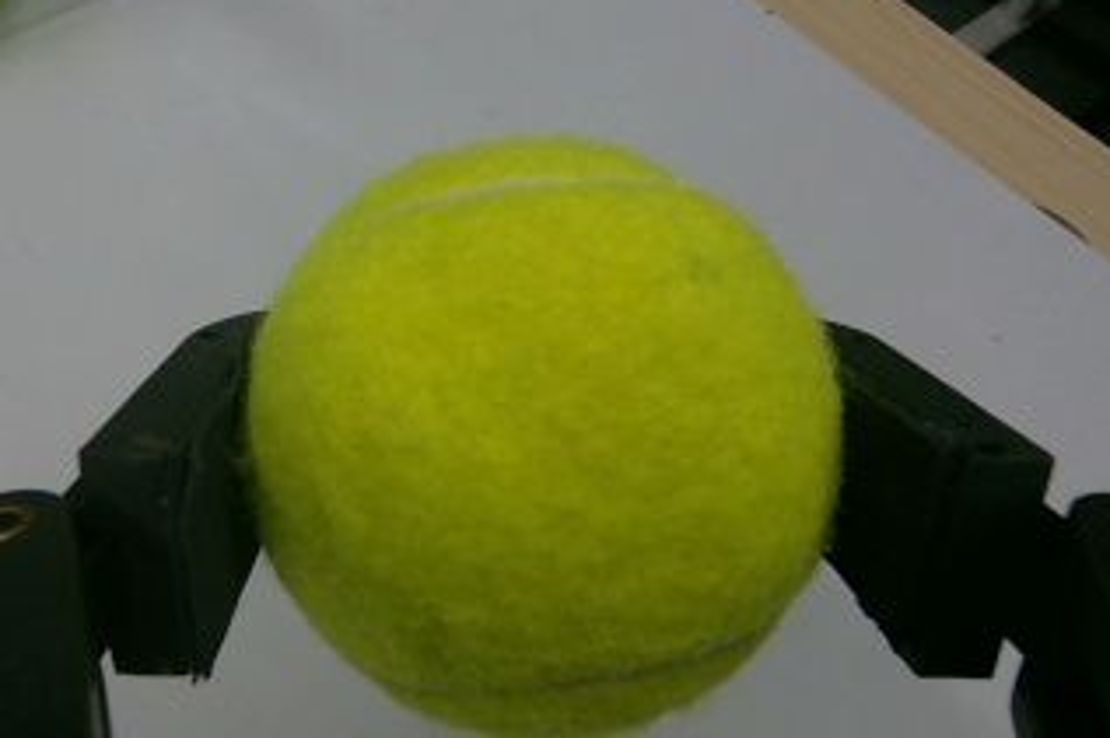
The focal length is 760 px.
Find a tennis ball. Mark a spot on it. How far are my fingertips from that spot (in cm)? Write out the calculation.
Where the fingertips would meet: pixel (521, 362), depth ≈ 11.2 cm
Tennis ball: pixel (540, 396), depth ≈ 6.6 cm
Forward = object depth − fingertip depth = 6.6 − 11.2 = -4.6 cm
Right of the fingertips ≈ -0.2 cm
Down from the fingertips ≈ 0.0 cm
Total distance = √(forward² + right² + down²) = √((-4.6)² + (-0.2)² + 0.0²) = 4.6 cm
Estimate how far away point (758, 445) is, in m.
0.068
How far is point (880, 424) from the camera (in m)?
0.078
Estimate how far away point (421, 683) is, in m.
0.071
